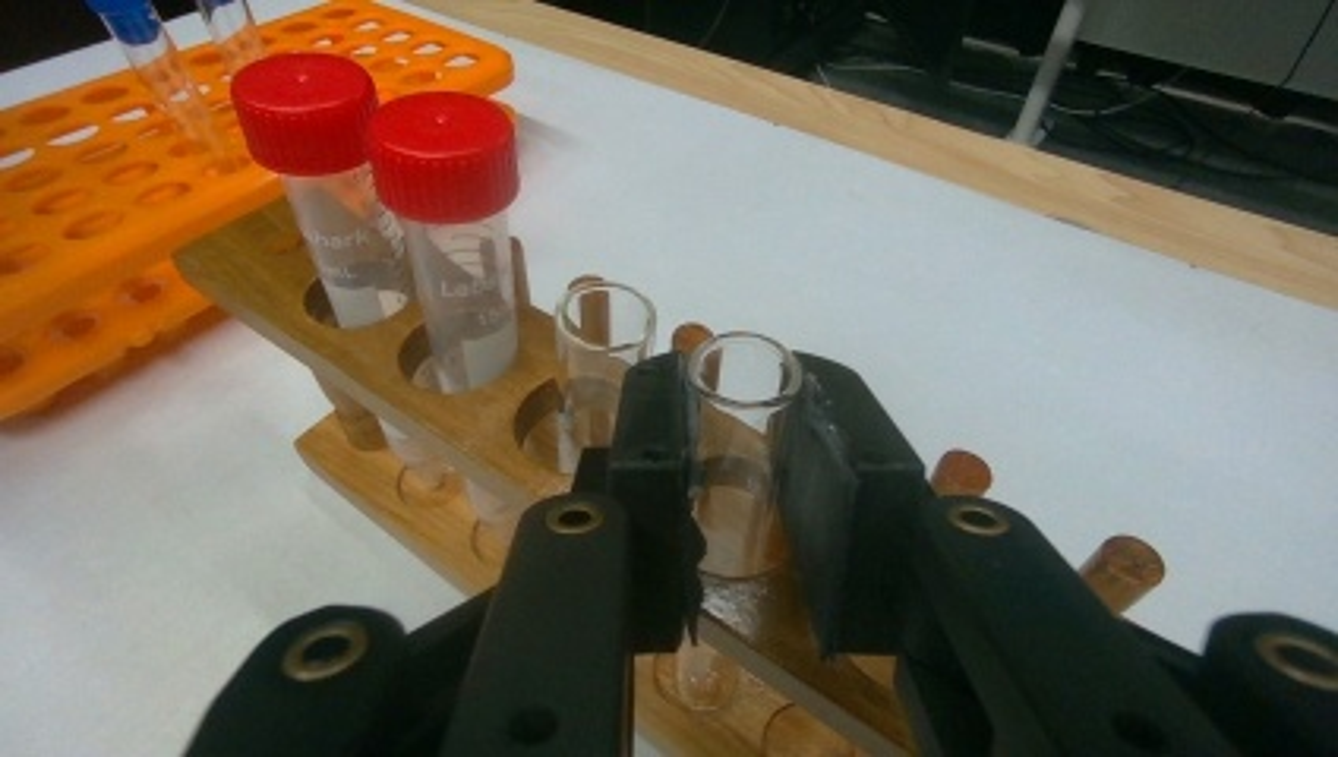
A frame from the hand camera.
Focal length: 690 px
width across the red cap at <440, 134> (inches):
0.7
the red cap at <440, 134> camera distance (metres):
0.095
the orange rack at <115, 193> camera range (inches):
9.1
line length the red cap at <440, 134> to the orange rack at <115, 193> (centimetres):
21.0
